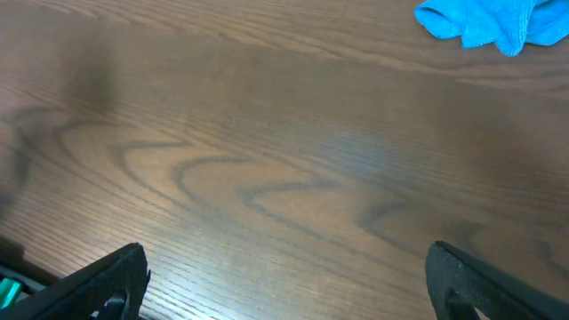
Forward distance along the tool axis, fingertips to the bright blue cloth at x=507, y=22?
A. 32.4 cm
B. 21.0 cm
A
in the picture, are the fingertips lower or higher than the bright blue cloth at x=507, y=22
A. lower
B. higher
A
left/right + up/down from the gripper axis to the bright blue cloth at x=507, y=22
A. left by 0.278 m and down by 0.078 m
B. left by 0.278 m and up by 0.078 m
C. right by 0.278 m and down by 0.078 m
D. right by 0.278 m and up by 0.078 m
D
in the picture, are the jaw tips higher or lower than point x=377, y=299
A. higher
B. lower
A
